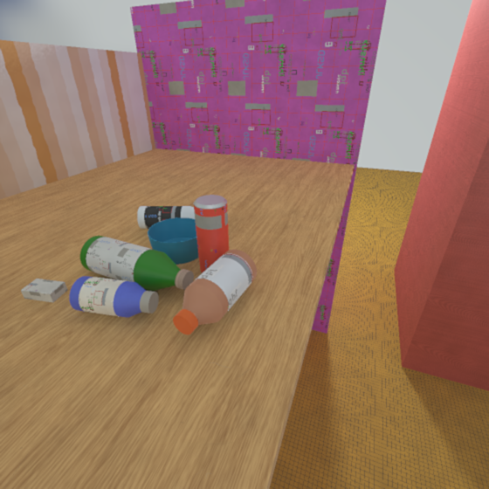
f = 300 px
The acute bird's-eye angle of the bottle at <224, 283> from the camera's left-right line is 62°.
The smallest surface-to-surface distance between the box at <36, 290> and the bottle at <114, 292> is 56 mm.
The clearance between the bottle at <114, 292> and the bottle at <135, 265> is 8 mm.
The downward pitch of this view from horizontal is 30°.
